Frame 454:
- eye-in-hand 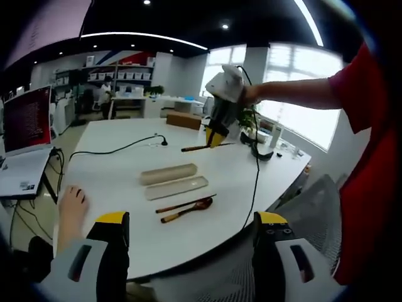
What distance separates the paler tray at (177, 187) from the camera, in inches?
around 18.3 inches
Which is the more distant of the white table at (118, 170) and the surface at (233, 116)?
the white table at (118, 170)
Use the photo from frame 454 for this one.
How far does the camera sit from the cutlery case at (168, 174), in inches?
around 19.5 inches
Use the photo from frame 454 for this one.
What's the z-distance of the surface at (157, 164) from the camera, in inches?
around 22.4 inches
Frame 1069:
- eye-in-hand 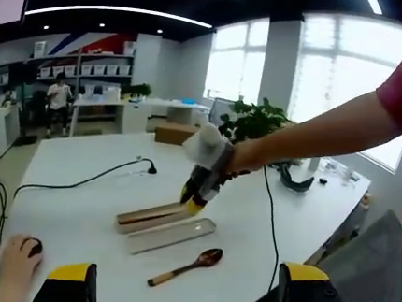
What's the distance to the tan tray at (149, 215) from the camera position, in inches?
around 19.0 inches
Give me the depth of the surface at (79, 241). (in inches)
around 14.1 inches
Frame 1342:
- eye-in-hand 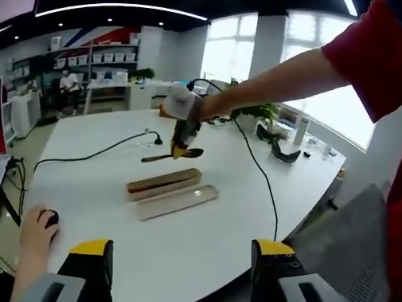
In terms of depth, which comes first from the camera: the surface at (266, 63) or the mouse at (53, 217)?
the mouse at (53, 217)
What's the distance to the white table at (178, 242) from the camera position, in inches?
around 12.7 inches
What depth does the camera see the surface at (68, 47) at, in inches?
around 137.1 inches
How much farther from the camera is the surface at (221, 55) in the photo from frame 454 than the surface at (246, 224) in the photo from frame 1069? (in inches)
115.5 inches
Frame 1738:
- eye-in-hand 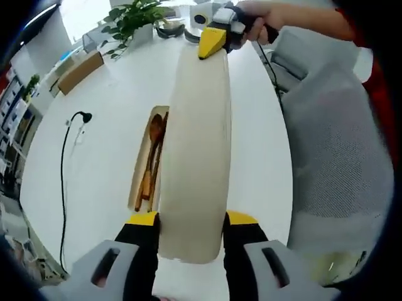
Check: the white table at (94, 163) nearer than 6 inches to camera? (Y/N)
N
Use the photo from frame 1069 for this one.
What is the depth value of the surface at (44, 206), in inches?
around 17.0 inches
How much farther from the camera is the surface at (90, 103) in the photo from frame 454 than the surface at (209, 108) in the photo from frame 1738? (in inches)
119.9 inches
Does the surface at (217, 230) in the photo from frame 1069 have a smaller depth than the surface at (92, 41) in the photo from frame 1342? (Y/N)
Y
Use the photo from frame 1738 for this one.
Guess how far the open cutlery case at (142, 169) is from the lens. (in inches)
around 9.7 inches
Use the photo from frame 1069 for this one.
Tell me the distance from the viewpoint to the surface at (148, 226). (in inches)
around 18.1 inches
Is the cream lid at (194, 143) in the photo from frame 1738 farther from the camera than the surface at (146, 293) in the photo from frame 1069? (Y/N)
N
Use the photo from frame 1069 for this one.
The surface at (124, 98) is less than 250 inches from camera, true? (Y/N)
Y
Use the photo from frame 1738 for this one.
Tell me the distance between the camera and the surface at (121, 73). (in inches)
around 16.3 inches
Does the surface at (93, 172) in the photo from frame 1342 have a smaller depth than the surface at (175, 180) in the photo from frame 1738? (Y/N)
N
